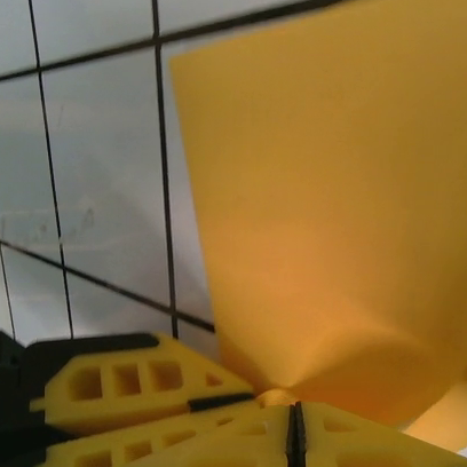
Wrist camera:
Straight-line range from the fingertips to the paper at (345, 210): 2 inches.
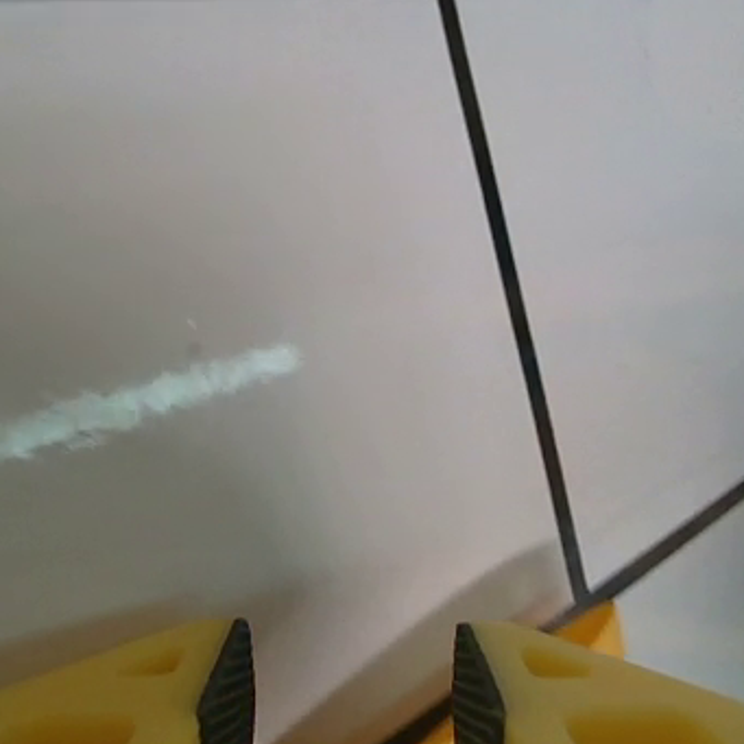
Straight-line range from the fingertips to the orange paper at (601, 631): 2 inches.
